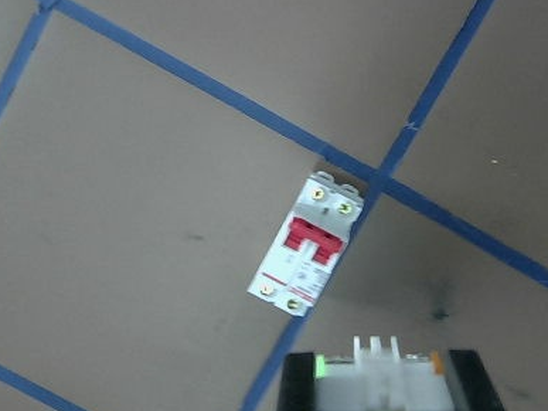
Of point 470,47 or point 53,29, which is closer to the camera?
point 470,47

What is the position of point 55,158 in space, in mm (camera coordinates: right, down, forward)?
(-140, -31, 435)

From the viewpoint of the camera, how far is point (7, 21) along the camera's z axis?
1.379 ft

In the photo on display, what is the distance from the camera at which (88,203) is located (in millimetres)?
438

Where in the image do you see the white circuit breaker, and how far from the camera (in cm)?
(309, 261), 36.4 cm

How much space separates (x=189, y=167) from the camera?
427 millimetres

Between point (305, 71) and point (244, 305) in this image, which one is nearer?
point (305, 71)

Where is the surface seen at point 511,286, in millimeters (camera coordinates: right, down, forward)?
(155, 53, 420)

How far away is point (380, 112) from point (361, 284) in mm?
113

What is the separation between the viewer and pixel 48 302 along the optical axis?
455mm

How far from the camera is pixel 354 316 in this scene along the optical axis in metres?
0.436

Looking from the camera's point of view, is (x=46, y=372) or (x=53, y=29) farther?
(x=46, y=372)

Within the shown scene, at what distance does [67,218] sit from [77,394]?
0.121 meters

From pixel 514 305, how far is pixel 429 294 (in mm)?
56

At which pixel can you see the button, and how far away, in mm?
(381, 372), 150 mm

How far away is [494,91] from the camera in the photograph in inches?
15.61

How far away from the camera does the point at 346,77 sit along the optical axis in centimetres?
40.5

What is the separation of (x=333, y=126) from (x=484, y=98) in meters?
0.097

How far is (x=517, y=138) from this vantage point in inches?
15.77
